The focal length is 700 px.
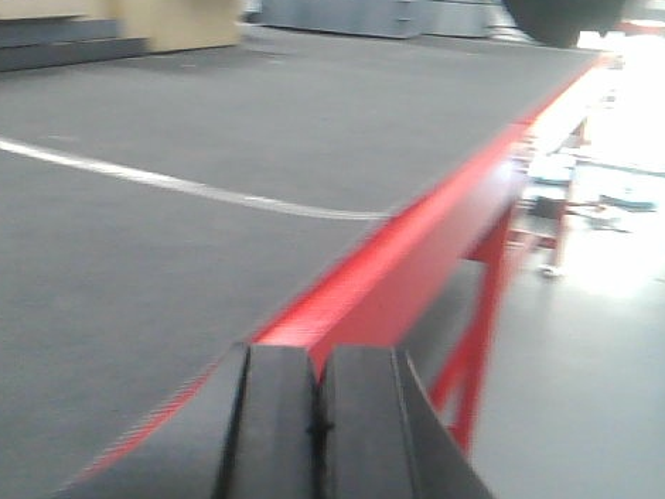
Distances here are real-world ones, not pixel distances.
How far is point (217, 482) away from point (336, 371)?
0.108 ft

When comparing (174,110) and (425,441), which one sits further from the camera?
(174,110)

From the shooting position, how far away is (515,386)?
1.827 meters

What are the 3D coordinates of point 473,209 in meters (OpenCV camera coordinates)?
(0.167, -0.047, 0.837)

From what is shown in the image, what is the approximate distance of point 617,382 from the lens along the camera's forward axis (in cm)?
189.1

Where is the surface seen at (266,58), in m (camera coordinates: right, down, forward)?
(-0.163, -0.473, 1.721)

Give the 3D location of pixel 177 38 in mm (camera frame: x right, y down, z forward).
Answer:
(-364, -496, 1629)

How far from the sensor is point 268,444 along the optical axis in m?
0.093

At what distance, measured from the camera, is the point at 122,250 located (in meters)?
0.532

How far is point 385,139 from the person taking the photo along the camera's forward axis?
3.137 feet

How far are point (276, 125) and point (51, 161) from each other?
0.351 m

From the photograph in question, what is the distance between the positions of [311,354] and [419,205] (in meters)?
0.321

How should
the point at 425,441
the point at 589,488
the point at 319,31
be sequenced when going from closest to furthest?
the point at 425,441 < the point at 589,488 < the point at 319,31

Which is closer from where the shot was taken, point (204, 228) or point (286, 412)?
point (286, 412)

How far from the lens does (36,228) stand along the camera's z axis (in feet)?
1.836

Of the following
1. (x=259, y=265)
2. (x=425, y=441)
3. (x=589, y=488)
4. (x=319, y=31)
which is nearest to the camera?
(x=425, y=441)

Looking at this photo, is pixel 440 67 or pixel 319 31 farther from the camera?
pixel 319 31

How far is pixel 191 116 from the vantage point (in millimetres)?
1010

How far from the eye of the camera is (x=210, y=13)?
173.1 cm

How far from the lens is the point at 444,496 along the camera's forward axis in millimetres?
83

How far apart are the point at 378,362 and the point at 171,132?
0.837 metres

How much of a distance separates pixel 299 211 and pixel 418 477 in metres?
0.563

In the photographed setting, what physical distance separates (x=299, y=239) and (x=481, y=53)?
187.7 cm
